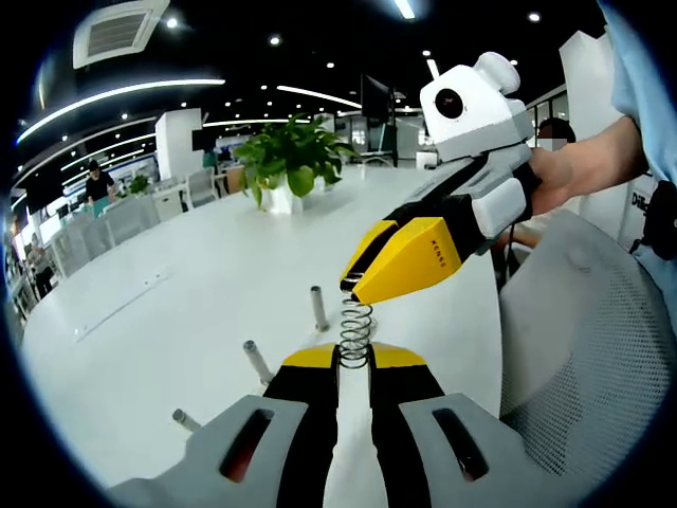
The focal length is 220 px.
### Which is the far one, the spot at (435, 364) or the spot at (167, 149)?
the spot at (167, 149)

### Give me the range from the camera to the spot at (189, 95).
315.4cm

### In this image, is the spot at (214, 272) over 16cm away from the camera? Reply YES or NO.
YES

### distance from camera to the spot at (293, 144)?
53.4cm

